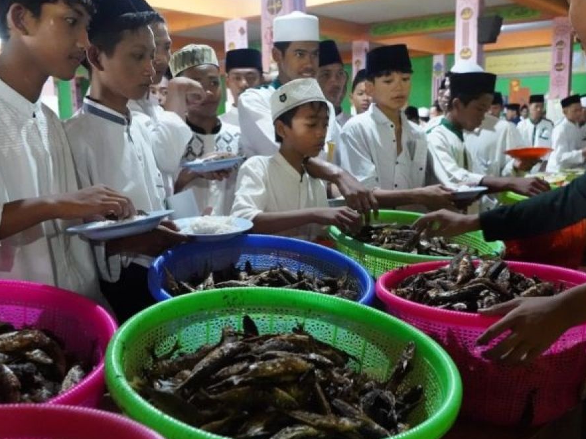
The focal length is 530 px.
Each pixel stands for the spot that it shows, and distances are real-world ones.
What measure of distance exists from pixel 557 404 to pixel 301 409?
0.71 m

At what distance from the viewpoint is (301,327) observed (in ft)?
4.47

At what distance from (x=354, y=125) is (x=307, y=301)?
227 centimetres

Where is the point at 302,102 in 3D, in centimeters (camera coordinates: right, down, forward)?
(4, -54, 246)

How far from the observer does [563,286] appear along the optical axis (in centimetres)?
169

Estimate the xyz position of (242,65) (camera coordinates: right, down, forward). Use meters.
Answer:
(-0.44, -1.34, 4.66)

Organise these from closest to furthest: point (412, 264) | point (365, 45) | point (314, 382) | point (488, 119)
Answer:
point (314, 382)
point (412, 264)
point (488, 119)
point (365, 45)

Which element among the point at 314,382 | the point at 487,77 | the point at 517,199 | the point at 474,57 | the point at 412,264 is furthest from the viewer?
the point at 474,57

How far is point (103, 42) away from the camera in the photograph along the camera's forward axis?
6.85 feet

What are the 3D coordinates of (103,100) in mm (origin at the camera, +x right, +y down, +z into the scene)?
(-749, -471, 2134)

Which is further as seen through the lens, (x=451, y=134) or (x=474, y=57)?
(x=474, y=57)

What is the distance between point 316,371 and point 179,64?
338 centimetres

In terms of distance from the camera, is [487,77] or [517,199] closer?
[517,199]

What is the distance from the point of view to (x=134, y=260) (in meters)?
2.09

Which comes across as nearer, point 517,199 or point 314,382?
point 314,382

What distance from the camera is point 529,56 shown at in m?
17.6

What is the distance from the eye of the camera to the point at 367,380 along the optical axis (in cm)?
124

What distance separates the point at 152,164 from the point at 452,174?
2.07 metres

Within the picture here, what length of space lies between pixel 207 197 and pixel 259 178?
1146 millimetres

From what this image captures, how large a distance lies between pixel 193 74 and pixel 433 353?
331cm

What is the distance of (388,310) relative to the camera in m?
1.50

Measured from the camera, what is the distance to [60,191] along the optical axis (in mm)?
1845

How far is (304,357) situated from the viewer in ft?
3.85
